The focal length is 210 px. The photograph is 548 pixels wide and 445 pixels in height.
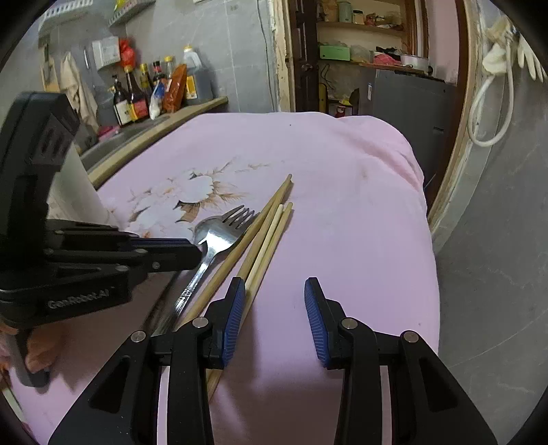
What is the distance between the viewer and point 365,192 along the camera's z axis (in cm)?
19.7

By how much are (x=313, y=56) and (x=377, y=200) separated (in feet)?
4.840

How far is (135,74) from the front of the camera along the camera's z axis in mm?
551

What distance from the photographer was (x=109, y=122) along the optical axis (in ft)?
2.199

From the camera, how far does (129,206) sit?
23.1 centimetres

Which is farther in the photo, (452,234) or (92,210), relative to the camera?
(452,234)

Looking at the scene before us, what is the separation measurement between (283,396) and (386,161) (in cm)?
27.0

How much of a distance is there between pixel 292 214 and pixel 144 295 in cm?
14.7

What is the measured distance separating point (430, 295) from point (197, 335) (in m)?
0.150

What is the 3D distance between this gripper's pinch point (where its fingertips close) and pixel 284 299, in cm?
1.3

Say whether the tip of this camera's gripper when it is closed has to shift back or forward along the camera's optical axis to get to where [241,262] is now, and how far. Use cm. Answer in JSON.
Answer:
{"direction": "forward", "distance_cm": 2.8}

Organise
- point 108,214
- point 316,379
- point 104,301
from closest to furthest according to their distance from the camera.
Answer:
1. point 104,301
2. point 316,379
3. point 108,214

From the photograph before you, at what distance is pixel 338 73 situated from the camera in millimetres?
1470

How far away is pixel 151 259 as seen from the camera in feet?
0.387

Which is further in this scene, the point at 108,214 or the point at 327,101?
the point at 327,101

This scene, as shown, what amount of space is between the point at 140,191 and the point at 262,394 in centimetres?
28.3

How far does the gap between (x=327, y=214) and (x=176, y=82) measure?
77.6cm

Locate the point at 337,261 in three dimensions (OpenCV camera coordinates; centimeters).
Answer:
(4.8, 2.4, 14.8)

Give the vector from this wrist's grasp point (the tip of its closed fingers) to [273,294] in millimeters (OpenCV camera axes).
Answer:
(0, 8, 7)

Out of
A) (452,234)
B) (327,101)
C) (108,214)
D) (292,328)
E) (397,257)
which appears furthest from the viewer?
(327,101)

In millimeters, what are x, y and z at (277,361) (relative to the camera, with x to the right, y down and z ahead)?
(3, 77, 104)

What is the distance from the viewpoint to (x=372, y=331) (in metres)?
0.072

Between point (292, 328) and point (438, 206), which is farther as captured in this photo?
point (438, 206)

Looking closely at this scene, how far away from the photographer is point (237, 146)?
303mm

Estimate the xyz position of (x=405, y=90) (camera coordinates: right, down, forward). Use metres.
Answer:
(0.654, -0.676, 0.711)

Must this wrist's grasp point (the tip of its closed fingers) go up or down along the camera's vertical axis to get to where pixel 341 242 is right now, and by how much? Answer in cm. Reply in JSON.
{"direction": "up", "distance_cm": 2.5}

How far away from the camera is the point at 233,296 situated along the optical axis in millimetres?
101
